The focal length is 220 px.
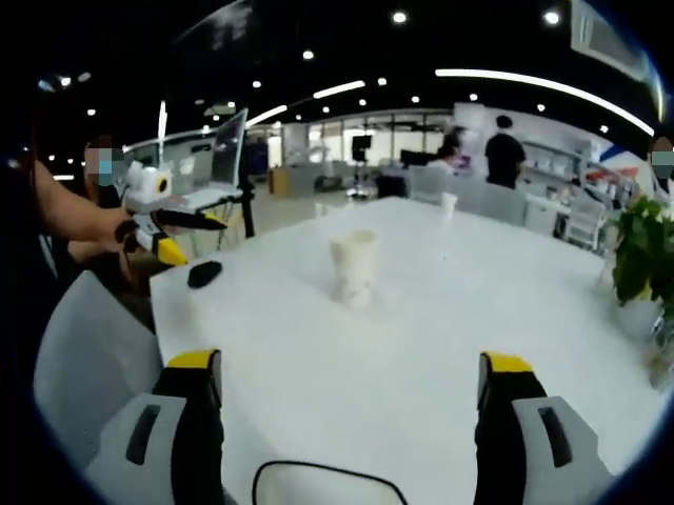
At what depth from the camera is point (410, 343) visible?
27.8 cm

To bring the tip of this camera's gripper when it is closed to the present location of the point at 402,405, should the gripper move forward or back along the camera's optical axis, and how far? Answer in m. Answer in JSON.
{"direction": "forward", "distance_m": 0.065}

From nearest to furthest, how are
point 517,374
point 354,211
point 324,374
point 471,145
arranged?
point 517,374 → point 324,374 → point 354,211 → point 471,145

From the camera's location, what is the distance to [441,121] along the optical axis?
14.286ft

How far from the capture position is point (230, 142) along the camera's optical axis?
54.7cm

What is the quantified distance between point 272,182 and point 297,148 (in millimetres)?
1195

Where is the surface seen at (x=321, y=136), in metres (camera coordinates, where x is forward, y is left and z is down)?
(5.372, 0.691, -3.231)

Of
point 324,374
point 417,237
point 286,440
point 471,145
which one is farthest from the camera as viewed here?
point 471,145

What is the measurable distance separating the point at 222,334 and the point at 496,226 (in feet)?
3.237

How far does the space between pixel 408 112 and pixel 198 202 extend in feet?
19.096

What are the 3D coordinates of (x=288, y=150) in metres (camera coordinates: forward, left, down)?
(5.264, 1.559, -2.767)

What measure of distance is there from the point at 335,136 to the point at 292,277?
232.78 inches

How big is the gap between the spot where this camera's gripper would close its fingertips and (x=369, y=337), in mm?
175

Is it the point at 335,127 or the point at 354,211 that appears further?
the point at 335,127

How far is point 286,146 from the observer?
17.192 feet

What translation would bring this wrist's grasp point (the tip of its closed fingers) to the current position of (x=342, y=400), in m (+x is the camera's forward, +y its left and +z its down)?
(0.075, 0.016, 0.098)

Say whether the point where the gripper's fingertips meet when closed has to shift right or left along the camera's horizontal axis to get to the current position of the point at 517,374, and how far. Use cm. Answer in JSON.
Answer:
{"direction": "right", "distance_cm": 6.2}

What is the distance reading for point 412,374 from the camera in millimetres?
231

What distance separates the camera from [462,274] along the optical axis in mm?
442

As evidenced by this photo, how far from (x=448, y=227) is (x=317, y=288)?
55.5 cm

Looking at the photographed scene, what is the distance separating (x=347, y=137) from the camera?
537.8 centimetres

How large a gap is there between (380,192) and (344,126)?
2.386 metres

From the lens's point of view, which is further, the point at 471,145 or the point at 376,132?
the point at 376,132

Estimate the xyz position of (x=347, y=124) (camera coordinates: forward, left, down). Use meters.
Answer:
(5.253, 0.011, -3.531)

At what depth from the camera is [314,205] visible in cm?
433.4

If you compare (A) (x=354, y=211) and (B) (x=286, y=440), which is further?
(A) (x=354, y=211)

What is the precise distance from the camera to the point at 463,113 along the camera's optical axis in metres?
3.646
